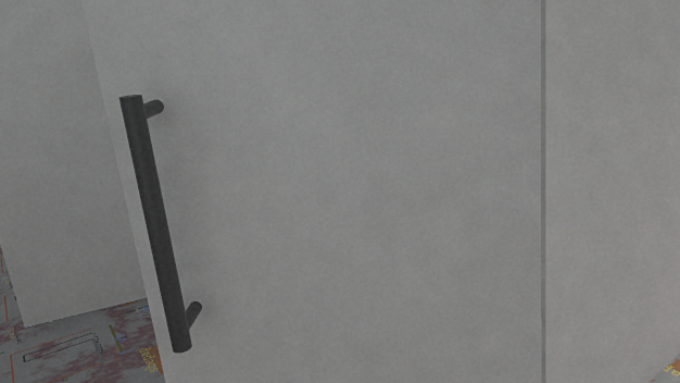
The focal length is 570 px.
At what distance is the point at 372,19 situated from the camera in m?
0.309

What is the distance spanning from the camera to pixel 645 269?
17.44 inches

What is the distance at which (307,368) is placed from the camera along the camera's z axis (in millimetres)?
378

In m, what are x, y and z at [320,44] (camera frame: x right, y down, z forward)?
(-0.010, -0.081, 0.316)

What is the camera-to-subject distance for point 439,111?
1.054ft

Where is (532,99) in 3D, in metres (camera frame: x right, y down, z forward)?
(0.109, -0.052, 0.315)

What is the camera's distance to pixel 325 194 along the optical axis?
13.44 inches

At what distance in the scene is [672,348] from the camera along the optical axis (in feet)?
1.663

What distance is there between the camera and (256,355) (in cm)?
37.8

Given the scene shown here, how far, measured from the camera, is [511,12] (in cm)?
30.2

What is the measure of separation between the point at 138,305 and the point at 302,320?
0.457 m

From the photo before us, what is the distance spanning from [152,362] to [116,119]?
36.6 centimetres

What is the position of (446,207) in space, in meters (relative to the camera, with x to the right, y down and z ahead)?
(0.064, 0.009, 0.338)

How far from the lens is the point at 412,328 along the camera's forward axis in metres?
0.364
